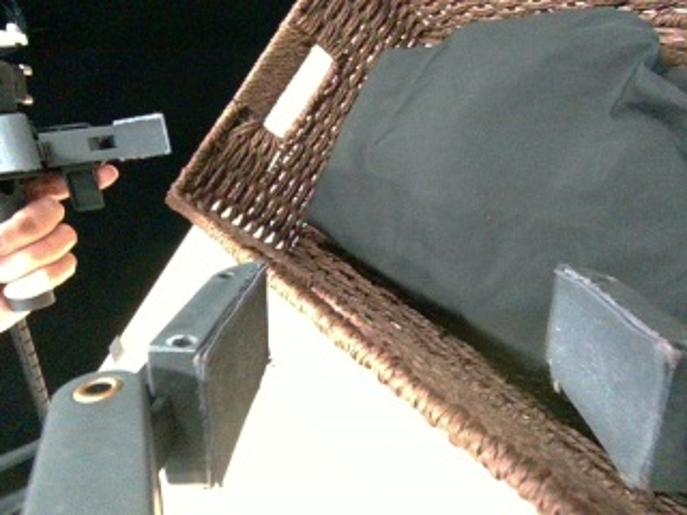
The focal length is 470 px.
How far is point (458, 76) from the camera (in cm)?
27.2
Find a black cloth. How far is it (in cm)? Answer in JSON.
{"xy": [537, 151], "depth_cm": 23.0}
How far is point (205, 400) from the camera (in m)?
0.067
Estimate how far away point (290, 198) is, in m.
0.393
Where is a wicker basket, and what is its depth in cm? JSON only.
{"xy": [241, 192], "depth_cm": 36.8}
